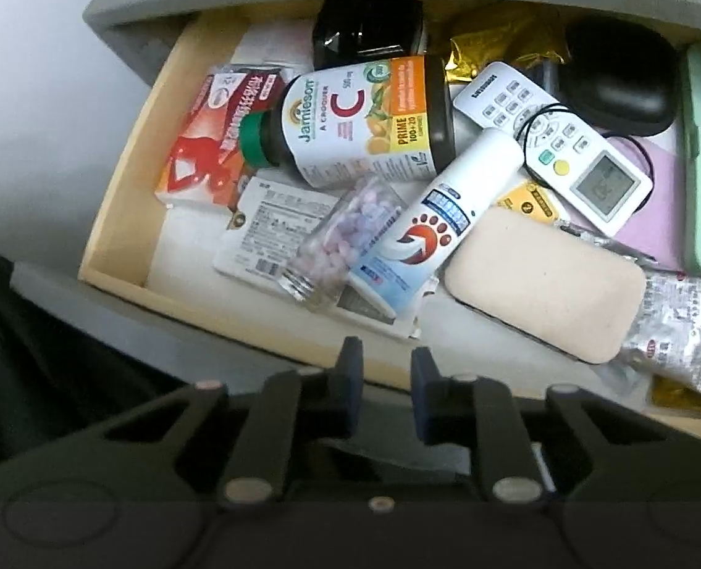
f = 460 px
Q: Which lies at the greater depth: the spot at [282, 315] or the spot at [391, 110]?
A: The spot at [282, 315].
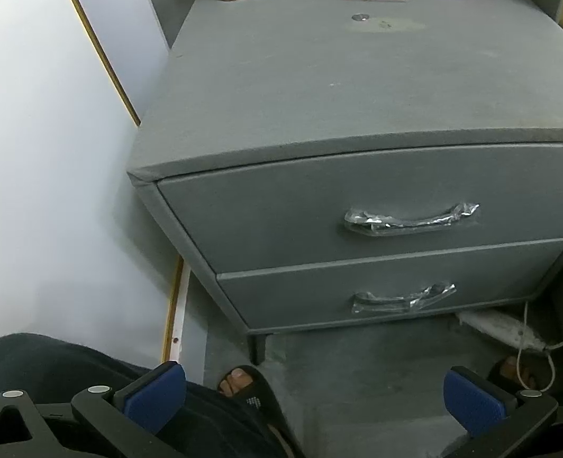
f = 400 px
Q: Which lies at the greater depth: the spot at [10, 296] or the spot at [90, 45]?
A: The spot at [90, 45].
